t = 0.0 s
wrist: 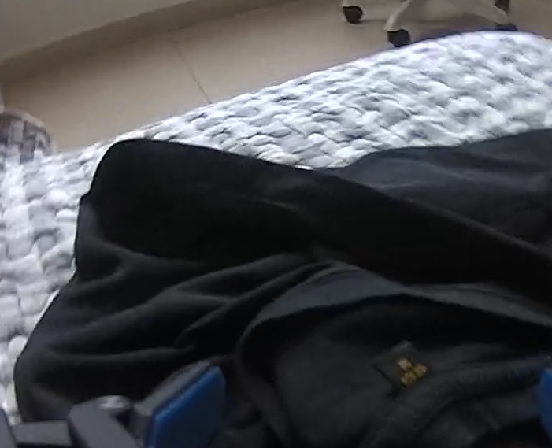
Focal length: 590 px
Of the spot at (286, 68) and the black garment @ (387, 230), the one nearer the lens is the black garment @ (387, 230).
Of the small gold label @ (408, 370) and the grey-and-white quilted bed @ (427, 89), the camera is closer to the small gold label.
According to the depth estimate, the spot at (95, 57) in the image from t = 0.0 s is 201.4 centimetres from the camera.
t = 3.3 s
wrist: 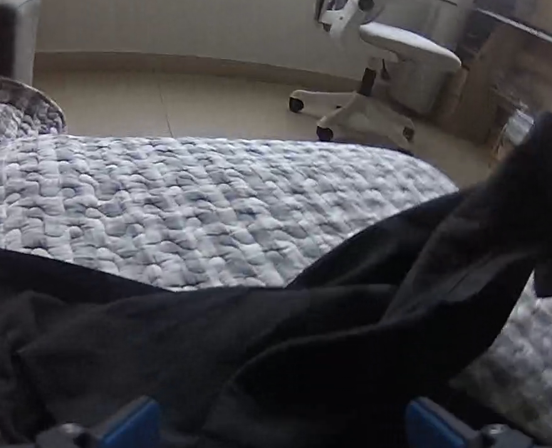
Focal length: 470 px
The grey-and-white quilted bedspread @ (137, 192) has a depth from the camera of 38.7 centimetres.
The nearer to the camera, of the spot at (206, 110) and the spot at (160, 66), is the spot at (206, 110).
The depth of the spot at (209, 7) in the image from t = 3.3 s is 203.6 centimetres.
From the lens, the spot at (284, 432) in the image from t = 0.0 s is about 17.7 centimetres away.
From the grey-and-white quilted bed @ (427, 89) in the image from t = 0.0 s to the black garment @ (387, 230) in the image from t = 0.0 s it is 22.4 centimetres.
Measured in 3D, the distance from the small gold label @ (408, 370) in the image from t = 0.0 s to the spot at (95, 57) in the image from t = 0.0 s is 206.8 centimetres.
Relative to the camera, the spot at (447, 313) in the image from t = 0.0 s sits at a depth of 19.6 centimetres.
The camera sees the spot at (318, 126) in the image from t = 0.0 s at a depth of 40.2 centimetres.
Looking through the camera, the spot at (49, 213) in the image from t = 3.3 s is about 32.5 centimetres away.
